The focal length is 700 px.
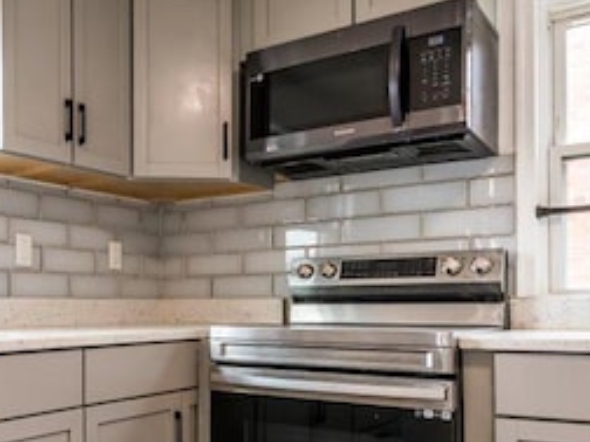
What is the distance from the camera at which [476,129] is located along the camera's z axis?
7.88 ft

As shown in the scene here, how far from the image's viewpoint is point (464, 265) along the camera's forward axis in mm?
2529

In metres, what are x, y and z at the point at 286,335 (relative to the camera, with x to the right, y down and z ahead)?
(-0.04, 0.36, 2.18)

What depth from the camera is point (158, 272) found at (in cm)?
322

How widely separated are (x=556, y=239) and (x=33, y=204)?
187 cm

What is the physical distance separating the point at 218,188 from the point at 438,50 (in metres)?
1.00

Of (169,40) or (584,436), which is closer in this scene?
(584,436)

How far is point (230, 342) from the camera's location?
2294mm

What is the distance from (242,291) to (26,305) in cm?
94

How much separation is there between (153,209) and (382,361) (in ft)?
5.13

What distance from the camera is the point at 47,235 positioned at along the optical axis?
2641 mm

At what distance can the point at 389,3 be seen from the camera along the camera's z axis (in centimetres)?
254

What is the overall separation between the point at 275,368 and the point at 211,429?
343 mm

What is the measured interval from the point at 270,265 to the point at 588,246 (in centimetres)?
114

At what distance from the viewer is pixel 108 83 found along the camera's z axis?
2.59 meters

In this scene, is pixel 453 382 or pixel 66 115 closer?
pixel 453 382

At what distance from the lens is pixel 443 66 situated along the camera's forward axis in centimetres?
239

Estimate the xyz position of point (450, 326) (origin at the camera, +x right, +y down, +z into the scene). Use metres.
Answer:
(0.50, 0.36, 2.52)

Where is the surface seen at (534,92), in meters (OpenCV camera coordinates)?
(0.78, -0.43, 2.63)

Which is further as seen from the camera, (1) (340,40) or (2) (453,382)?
(1) (340,40)

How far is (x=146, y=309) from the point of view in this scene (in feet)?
10.2
